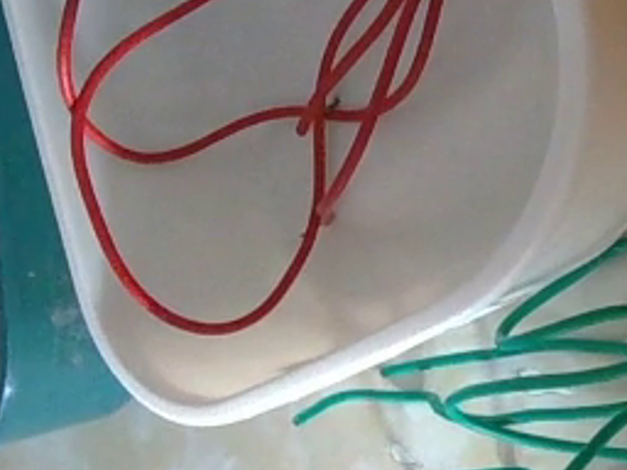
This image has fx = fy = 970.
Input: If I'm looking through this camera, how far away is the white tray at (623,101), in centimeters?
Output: Approximately 17.3 cm.
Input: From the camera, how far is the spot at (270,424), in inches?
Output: Approximately 12.3 in.
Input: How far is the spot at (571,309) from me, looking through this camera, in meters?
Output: Approximately 0.233 m.
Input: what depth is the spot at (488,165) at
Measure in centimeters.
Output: Approximately 24.9 cm.
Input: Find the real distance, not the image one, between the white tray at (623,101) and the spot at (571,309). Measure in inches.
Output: Approximately 2.9 in.
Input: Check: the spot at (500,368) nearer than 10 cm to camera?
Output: No.
